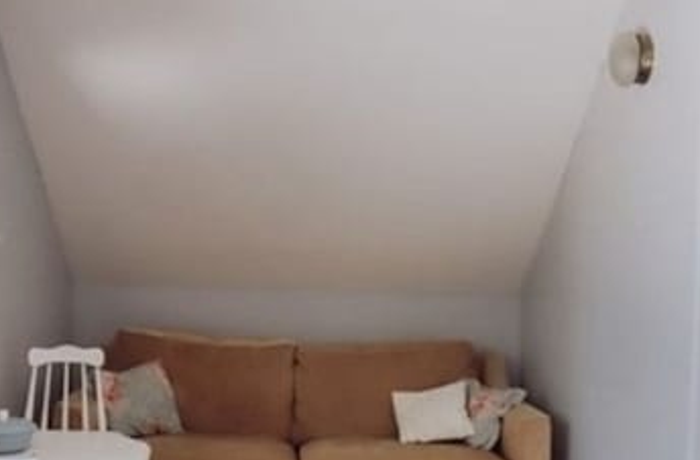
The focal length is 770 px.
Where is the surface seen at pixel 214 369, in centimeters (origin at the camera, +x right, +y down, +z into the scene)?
(-67, 69, 374)

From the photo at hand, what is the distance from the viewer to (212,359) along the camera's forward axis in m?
3.77

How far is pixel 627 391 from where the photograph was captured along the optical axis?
2.87 metres

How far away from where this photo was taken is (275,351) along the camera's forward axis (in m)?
3.84

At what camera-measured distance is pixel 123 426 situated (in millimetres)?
3363

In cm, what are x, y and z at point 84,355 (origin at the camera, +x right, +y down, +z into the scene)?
(-106, 50, 296)

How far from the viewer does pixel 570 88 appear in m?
3.29

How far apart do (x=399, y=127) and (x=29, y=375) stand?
1950 millimetres

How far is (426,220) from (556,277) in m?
0.66

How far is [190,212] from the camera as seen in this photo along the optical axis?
3.74 m

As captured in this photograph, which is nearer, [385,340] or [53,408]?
[53,408]

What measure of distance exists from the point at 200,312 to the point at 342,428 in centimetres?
103

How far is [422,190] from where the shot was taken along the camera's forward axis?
3.69 metres

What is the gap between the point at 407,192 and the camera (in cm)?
370

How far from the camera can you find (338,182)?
11.9 feet

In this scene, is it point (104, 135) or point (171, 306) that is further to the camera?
point (171, 306)

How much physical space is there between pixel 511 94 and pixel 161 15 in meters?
1.48

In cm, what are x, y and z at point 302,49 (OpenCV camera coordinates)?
(-20, -73, 311)

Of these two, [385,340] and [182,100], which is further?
[385,340]

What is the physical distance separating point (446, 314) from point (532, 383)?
570 millimetres

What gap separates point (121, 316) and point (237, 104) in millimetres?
1524
